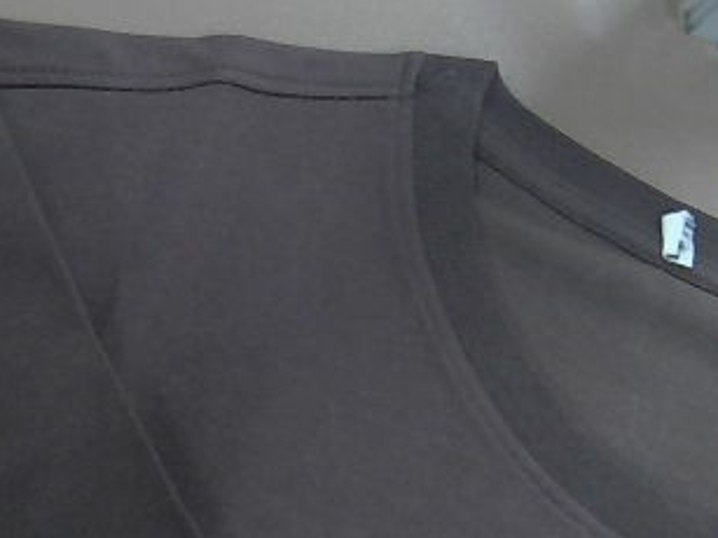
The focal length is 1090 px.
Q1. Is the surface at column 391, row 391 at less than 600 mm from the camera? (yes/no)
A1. Yes.

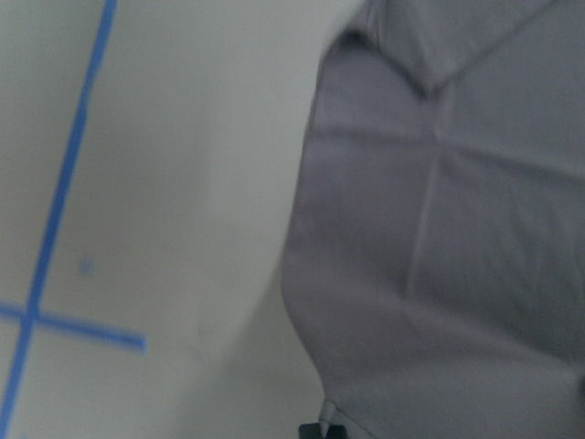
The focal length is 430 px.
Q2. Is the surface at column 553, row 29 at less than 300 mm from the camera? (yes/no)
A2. No.

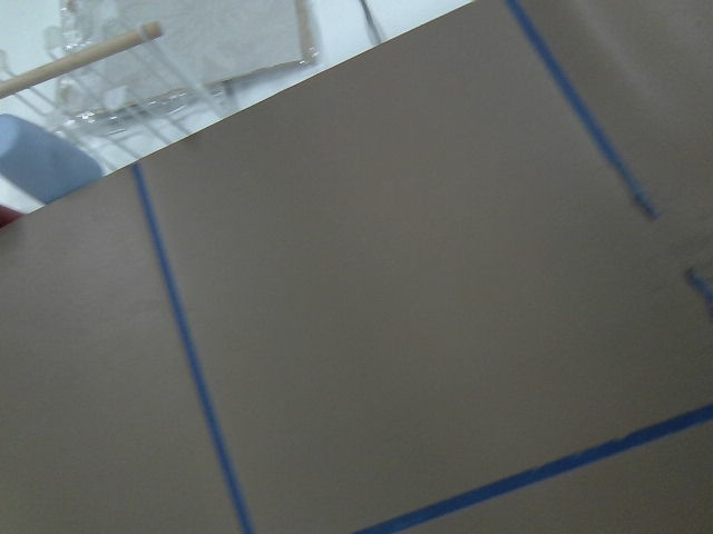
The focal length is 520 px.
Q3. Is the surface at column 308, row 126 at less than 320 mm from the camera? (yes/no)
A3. No.

